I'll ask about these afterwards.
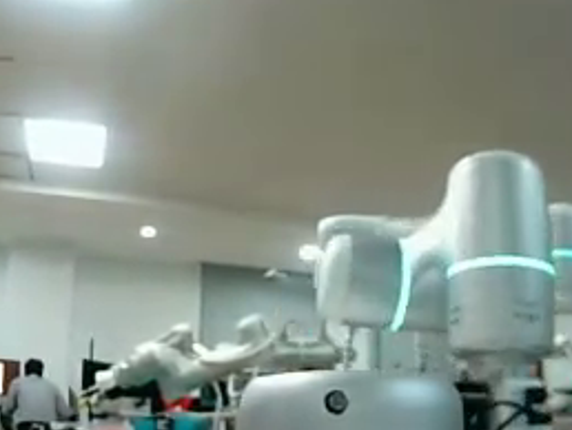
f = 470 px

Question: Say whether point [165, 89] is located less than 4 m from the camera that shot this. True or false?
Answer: true

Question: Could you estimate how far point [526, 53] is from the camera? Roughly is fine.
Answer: ~2.1 m

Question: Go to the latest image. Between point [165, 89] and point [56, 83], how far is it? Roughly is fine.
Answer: ~0.7 m

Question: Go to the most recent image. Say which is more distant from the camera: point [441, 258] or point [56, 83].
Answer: point [56, 83]

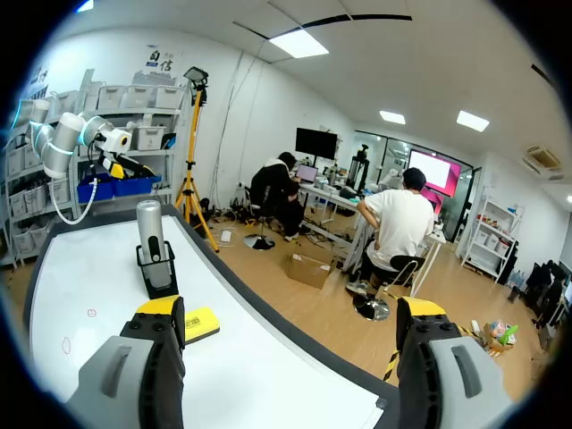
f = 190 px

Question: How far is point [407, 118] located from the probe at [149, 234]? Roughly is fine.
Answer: ~5.0 m

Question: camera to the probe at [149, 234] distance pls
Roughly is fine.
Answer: ~0.3 m

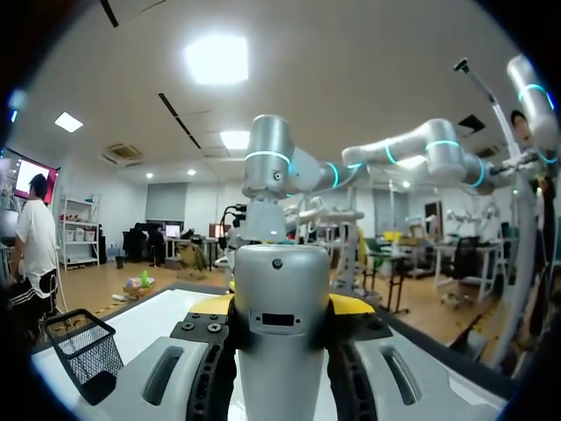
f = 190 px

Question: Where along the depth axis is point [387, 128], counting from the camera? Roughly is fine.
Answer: ~2.4 m

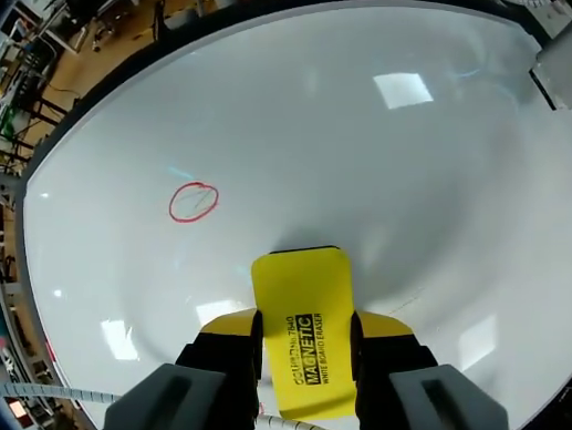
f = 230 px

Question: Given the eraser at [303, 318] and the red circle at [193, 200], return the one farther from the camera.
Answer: the red circle

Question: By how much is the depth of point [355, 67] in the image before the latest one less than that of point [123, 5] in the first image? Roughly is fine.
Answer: 0.6 m

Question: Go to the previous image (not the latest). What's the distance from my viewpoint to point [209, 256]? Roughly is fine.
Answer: ~4.3 m

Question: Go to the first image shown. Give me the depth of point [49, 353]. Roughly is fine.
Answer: ~4.2 m

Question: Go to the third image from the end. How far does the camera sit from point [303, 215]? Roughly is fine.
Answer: ~2.4 m

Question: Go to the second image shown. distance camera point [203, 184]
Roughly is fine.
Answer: ~2.5 m

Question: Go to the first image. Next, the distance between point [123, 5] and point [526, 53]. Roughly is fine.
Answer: ~2.0 m

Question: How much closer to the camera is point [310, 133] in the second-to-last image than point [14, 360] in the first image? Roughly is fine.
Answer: 1.1 m

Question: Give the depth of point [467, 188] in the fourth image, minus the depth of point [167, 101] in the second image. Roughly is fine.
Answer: -1.2 m

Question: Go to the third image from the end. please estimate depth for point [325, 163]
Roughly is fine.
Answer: ~4.2 m

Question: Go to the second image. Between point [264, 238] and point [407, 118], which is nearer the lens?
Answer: point [264, 238]

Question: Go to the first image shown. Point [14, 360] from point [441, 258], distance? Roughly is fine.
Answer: ~4.8 m

